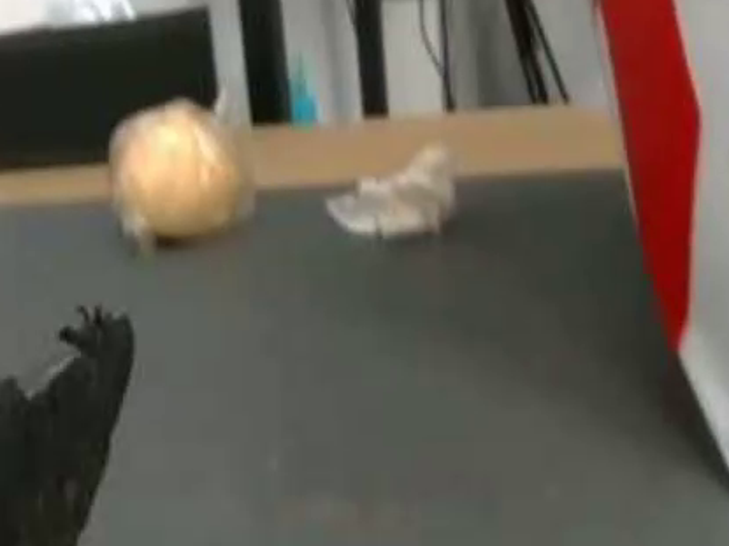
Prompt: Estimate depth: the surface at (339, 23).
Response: 169.4 cm

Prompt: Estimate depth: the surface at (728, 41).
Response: 24.3 cm

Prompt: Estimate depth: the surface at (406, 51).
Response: 195.5 cm

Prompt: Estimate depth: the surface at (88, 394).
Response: 11.5 cm

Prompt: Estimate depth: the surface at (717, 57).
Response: 24.7 cm

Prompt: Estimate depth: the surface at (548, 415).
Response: 32.3 cm

